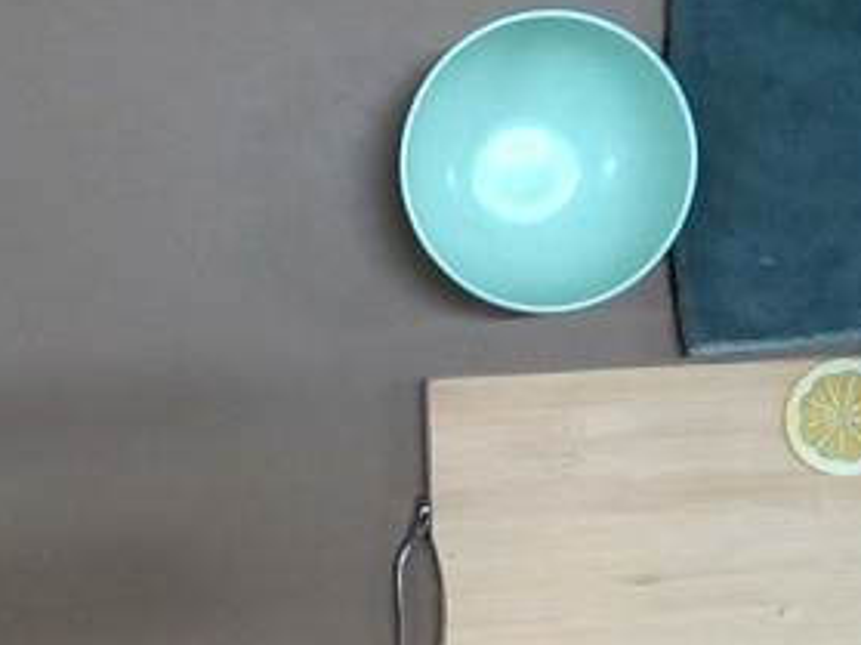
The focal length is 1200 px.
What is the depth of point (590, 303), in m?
0.540
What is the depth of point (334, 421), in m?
0.596
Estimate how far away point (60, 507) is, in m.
0.599
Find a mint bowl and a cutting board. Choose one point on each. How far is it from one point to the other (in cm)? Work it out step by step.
Mint bowl: pixel (550, 137), depth ≈ 56.9 cm
Cutting board: pixel (674, 600), depth ≈ 59.7 cm
Difference in the image plane ≈ 23.6 cm
Depth difference = 59.7 - 56.9 = 2.8 cm
Distance = √(difference in the image plane² + depth difference²) = √(23.6² + 2.8²) = 23.8 cm
